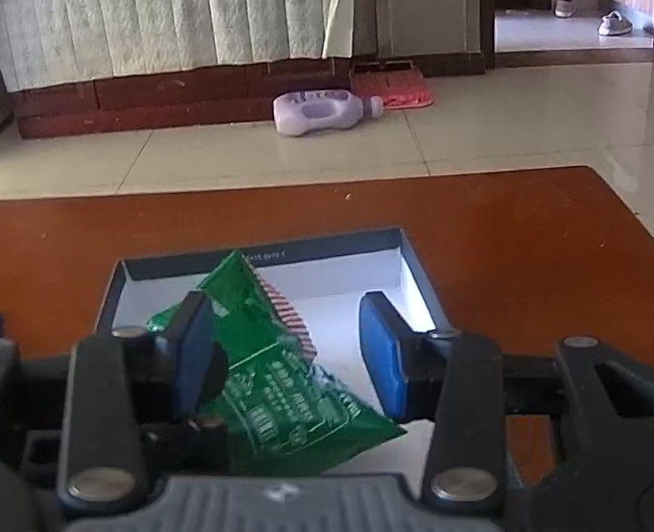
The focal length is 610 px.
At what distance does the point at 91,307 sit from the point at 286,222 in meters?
0.163

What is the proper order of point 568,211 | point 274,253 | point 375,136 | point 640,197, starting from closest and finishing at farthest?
point 274,253
point 568,211
point 640,197
point 375,136

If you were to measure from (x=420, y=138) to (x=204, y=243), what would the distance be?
141.7 centimetres

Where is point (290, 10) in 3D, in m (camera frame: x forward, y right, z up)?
(1.762, -0.107, 0.770)

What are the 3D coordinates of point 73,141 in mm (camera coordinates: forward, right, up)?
(1955, -863, 405)

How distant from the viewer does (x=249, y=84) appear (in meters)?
1.918

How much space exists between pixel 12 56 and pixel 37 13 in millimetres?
186

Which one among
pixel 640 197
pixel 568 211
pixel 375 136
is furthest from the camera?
pixel 375 136

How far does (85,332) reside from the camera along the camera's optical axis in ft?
1.233

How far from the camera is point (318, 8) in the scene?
1.758 metres

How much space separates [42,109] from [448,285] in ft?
6.418

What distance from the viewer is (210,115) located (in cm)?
197.7

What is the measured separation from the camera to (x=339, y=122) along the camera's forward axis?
5.984 feet

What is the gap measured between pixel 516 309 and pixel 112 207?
0.343 metres

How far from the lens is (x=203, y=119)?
198.6cm

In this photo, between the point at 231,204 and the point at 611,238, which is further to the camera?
the point at 231,204

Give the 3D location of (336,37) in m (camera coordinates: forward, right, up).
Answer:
(1.793, 0.033, 0.692)

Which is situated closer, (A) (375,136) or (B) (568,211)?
(B) (568,211)

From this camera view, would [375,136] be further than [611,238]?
Yes

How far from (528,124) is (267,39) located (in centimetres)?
86.2

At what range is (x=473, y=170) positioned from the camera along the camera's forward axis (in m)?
1.589

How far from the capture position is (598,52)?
2428 millimetres

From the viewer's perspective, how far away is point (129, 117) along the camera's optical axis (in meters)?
1.974
